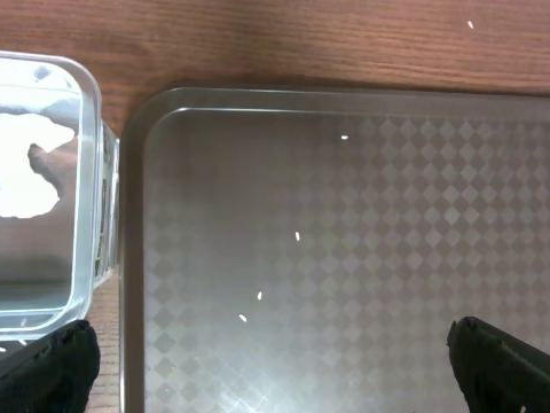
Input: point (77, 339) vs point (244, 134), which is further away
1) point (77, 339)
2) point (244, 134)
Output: 2)
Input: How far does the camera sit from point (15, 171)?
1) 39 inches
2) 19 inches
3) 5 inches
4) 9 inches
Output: 4)
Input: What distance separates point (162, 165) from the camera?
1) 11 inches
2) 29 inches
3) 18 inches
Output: 1)
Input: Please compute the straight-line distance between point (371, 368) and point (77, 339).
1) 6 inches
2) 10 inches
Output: 2)
